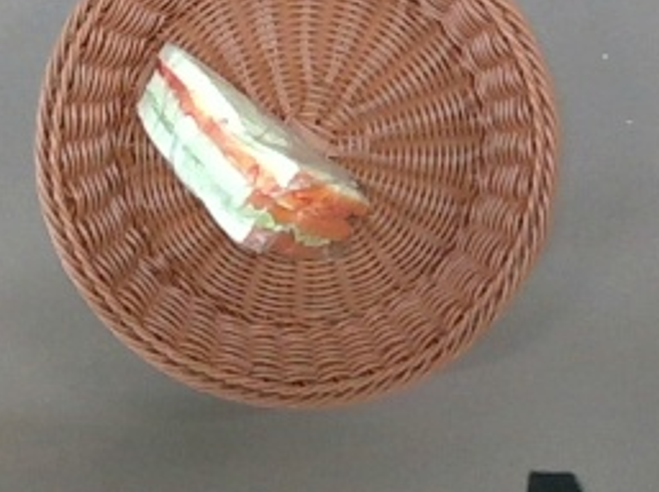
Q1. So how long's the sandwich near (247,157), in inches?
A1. The longest measurement of the sandwich near (247,157) is around 6 in.

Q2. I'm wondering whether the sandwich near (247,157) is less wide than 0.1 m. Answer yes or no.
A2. Yes.

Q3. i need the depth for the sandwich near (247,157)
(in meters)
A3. Relative to the camera, the sandwich near (247,157) sits at a depth of 0.50 m.

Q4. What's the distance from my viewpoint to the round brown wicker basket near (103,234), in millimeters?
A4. The round brown wicker basket near (103,234) sits 587 mm from the camera.

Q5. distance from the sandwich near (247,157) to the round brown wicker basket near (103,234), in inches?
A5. Taking depth into account, the sandwich near (247,157) and the round brown wicker basket near (103,234) are 5 in apart.

